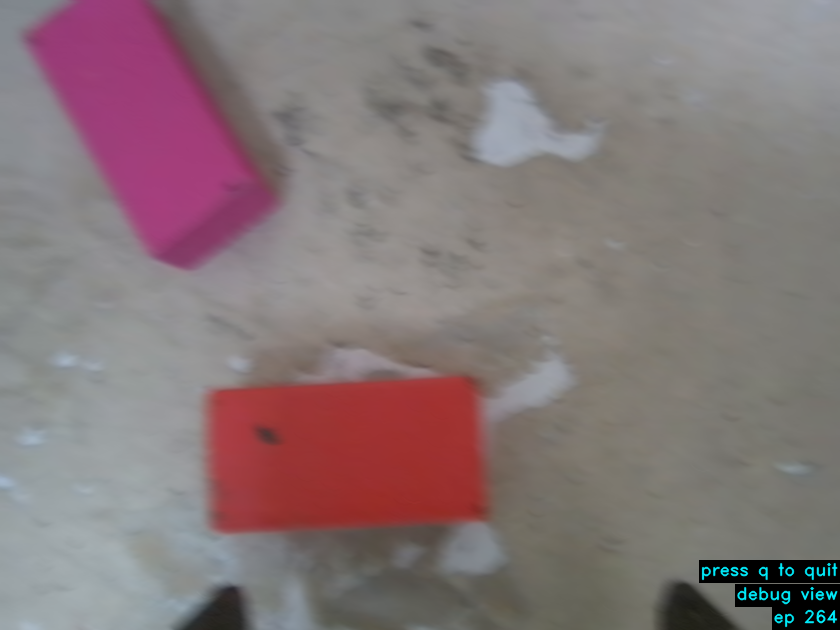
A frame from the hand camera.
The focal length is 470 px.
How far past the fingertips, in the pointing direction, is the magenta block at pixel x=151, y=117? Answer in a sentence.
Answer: The axial distance from the jaws to the magenta block at pixel x=151, y=117 is 5.6 centimeters.
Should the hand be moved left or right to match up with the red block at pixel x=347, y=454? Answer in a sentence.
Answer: Compared with the jaws, the red block at pixel x=347, y=454 is off to the left.
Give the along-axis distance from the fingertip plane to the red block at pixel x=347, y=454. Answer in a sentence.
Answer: Moving straight along its axis, the tool tip reaches the level of the red block at pixel x=347, y=454 after 1.9 centimeters.
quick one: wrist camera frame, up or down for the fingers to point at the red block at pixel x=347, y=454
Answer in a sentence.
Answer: Pointing the TCP at the red block at pixel x=347, y=454 means moving it in the image up.
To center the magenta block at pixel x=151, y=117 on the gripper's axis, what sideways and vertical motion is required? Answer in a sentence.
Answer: To line the gripper up with the magenta block at pixel x=151, y=117, it should move 6.6 centimeters left and 8.3 centimeters up.
